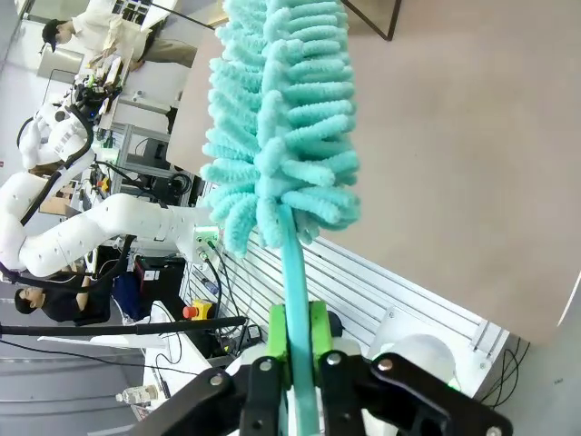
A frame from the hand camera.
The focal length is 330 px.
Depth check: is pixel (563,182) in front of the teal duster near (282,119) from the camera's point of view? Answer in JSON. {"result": false}
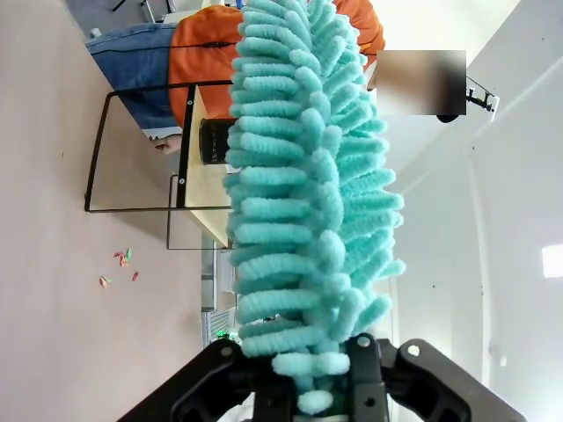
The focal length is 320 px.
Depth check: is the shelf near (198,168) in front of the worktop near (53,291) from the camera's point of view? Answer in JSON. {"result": false}
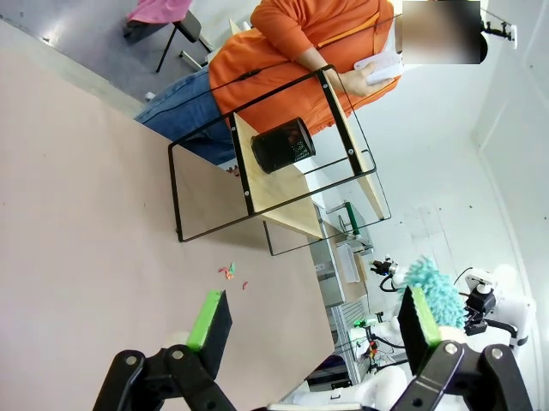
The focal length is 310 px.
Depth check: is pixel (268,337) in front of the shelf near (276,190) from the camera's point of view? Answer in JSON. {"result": false}
